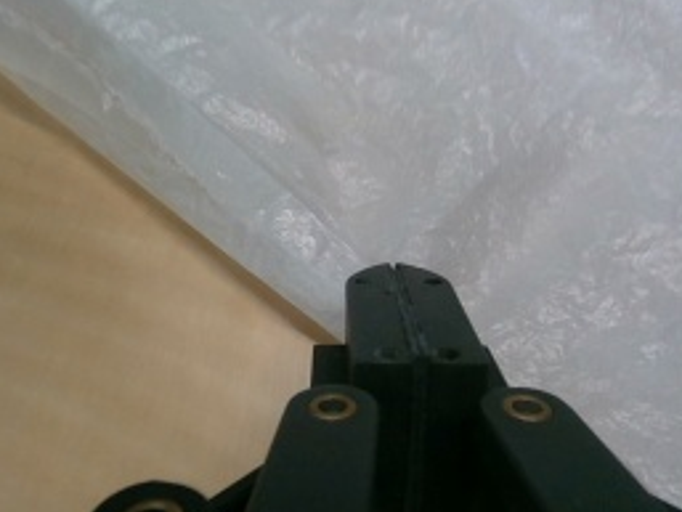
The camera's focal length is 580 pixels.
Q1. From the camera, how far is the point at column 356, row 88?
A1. 5.5 inches

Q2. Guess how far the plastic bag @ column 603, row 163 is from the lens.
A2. 4.8 inches

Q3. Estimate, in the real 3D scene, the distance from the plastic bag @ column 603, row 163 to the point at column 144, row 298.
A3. 4.0 inches

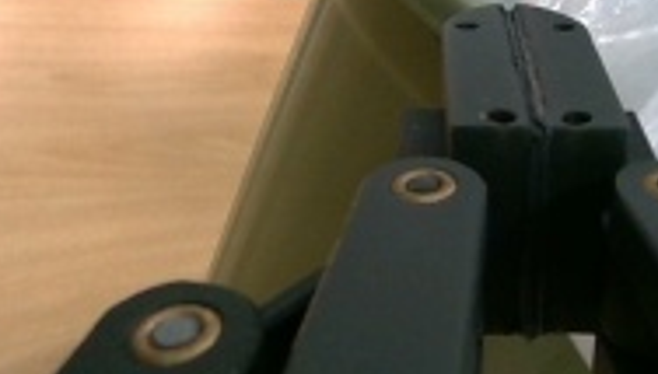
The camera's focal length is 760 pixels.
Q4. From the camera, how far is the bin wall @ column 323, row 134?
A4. 8.4 inches

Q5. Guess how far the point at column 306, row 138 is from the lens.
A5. 8.8 inches

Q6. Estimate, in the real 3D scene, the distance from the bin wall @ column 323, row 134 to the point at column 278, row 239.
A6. 1.7 inches

